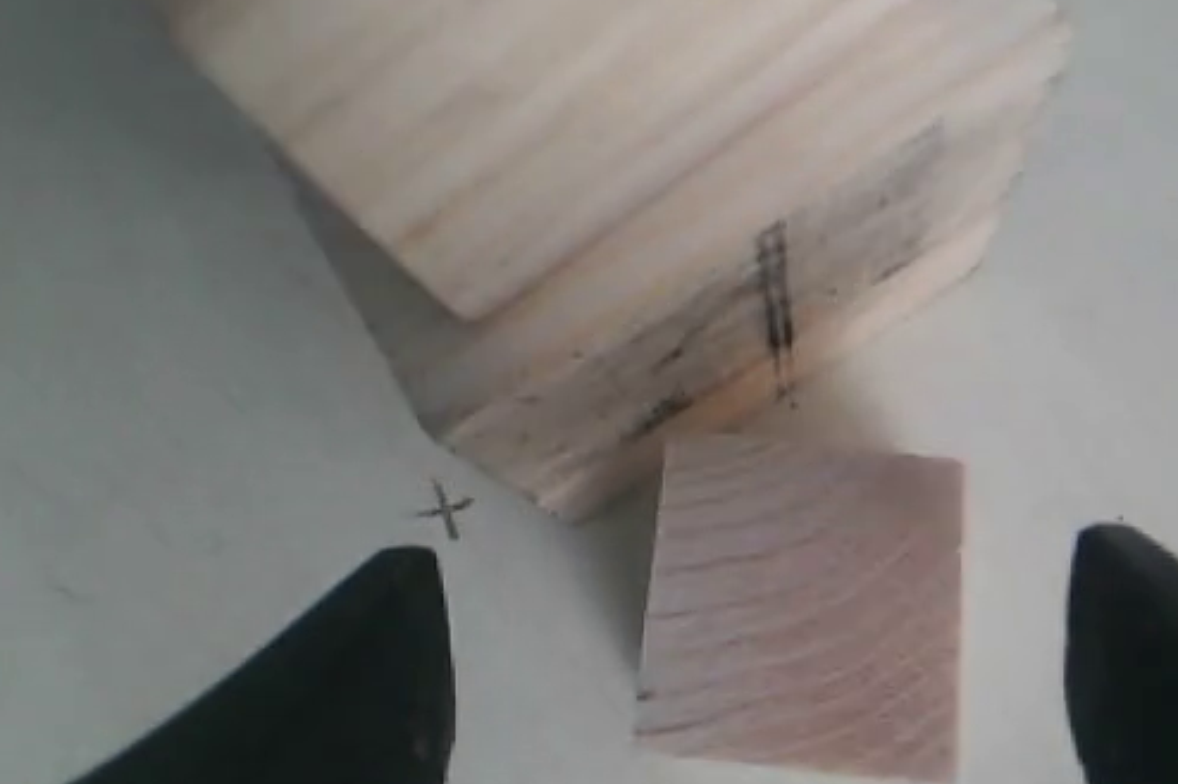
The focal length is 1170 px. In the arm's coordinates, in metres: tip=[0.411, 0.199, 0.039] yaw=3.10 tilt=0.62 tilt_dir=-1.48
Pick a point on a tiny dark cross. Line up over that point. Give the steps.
Tiny dark cross: at (447, 508)
Where the gripper would land: (764, 621)
Offset right in the image ≈ -0.054 m
Offset up in the image ≈ 0.017 m
Image right, in the arm's axes = (cos(yaw), sin(yaw)) = (cos(3.10), sin(3.10)) = (-0.999, 0.042)
Image up, in the arm's axes = (-sin(yaw), cos(yaw)) = (-0.042, -0.999)
Move = offset right × image right + offset up × image up = -0.054 × (-0.999, 0.042) + 0.017 × (-0.042, -0.999) = (0.053, -0.019) m
Goal = tip + move = (0.411, 0.199) + (0.053, -0.019) = (0.464, 0.180) m
Distance to move = √(0.053² + (-0.019)²) = 0.056 m
Already lined up (within 0.02 m)? 0.056 ≥ 0.02, so no
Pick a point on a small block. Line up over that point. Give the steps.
Small block: at (802, 606)
Where the gripper would land: (764, 621)
Offset right in the image ≈ 0.004 m
Offset up in the image ≈ 0.002 m
Image right, in the arm's axes = (cos(yaw), sin(yaw)) = (cos(3.10), sin(3.10)) = (-0.999, 0.042)
Image up, in the arm's axes = (-sin(yaw), cos(yaw)) = (-0.042, -0.999)
Move = offset right × image right + offset up × image up = 0.004 × (-0.999, 0.042) + 0.002 × (-0.042, -0.999) = (-0.004, -0.002) m
Goal = tip + move = (0.411, 0.199) + (-0.004, -0.002) = (0.407, 0.197) m
Distance to move = √((-0.004)² + (-0.002)²) = 0.004 m
Already lined up (within 0.02 m)? 0.004 < 0.02, so yes
